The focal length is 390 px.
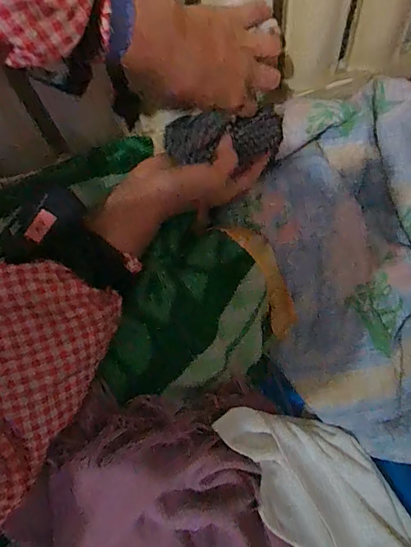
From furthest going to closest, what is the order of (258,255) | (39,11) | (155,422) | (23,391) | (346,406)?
(258,255) → (346,406) → (155,422) → (23,391) → (39,11)

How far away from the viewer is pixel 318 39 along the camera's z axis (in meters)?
0.444

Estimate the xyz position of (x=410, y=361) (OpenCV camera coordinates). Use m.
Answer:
(0.198, 0.085, 0.356)

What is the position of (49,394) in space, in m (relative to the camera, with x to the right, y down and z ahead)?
(-0.113, 0.089, 0.286)

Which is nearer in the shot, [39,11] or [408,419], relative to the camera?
[39,11]

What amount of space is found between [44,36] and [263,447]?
33.1cm

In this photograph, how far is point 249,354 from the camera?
14.48 inches

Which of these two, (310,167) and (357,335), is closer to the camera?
(357,335)

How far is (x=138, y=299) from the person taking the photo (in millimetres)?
349

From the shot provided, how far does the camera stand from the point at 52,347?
11.55 inches

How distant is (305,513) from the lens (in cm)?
31.3

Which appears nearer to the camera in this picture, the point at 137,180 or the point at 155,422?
the point at 155,422

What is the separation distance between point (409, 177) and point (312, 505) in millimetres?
337

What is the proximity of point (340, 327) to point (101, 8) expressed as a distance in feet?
1.019

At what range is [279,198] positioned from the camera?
0.423 metres

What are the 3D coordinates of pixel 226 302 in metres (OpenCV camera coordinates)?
(0.021, 0.029, 0.381)

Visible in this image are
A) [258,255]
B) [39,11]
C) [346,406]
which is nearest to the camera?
[39,11]

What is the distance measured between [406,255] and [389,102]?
16.2 centimetres

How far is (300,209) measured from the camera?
1.373 feet

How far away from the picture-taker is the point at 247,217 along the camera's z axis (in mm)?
417

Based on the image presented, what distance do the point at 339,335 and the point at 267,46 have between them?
0.277 m

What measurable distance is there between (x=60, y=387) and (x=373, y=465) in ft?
0.923

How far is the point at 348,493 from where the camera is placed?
0.335 meters
